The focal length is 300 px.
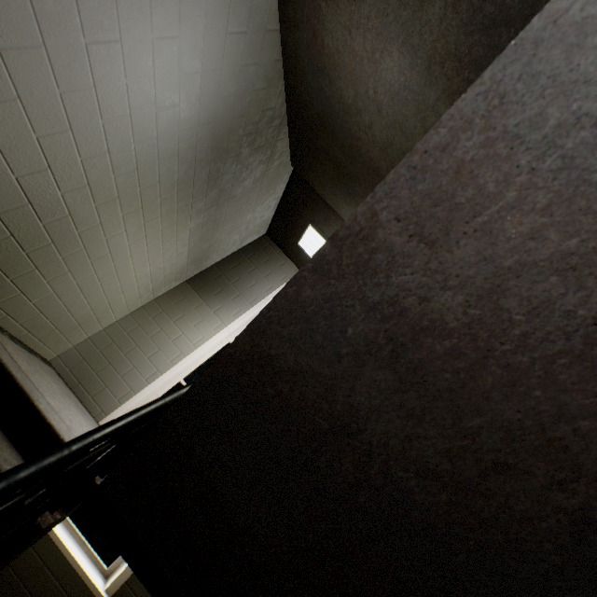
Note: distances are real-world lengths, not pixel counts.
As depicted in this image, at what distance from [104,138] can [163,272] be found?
1.98 metres

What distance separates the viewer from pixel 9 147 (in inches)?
57.7

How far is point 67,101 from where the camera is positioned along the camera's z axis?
4.89 feet

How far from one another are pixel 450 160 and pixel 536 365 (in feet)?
1.55

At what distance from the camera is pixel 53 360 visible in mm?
3287

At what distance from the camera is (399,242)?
69 centimetres

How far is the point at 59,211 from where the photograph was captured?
6.35 feet

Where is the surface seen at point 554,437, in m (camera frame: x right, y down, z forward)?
(0.57, 0.31, 0.67)

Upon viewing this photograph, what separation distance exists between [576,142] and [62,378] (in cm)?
417

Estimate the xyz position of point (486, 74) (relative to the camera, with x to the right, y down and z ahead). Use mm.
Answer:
(349, -417, 555)

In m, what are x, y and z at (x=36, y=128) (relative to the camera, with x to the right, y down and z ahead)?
(-1.30, -0.85, 1.48)

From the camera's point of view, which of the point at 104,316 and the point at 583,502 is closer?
the point at 583,502

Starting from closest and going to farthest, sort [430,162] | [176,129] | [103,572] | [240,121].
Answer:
1. [430,162]
2. [176,129]
3. [240,121]
4. [103,572]

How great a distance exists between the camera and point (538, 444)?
68cm

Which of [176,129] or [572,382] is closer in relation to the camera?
[572,382]

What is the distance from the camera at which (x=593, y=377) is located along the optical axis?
0.61 m

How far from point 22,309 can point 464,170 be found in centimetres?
312

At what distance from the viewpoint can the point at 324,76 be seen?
2.05m

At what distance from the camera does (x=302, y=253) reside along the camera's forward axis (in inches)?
186

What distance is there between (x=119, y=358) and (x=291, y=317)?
3455 mm

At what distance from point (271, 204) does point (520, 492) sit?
163 inches

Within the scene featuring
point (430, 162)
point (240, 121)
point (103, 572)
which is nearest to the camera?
point (430, 162)
